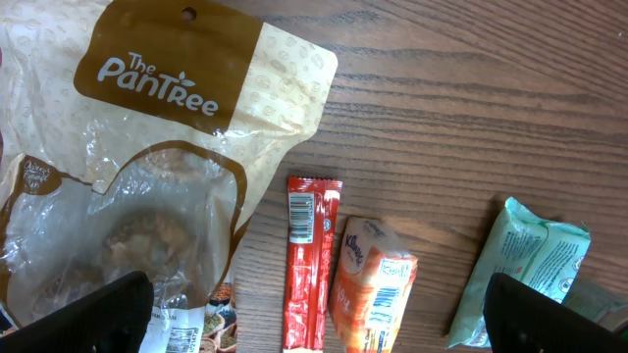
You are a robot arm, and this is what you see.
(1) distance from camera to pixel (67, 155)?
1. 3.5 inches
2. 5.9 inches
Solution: 2.
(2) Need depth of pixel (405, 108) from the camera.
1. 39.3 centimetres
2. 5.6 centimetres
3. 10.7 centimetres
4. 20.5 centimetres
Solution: 4.
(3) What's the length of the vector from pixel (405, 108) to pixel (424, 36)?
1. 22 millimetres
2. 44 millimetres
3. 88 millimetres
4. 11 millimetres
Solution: 2.
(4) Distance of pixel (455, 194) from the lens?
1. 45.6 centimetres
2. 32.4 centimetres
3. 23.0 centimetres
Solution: 3.
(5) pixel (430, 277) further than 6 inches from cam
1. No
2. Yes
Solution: 2.
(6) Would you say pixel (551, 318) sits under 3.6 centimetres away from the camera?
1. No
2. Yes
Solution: 1.
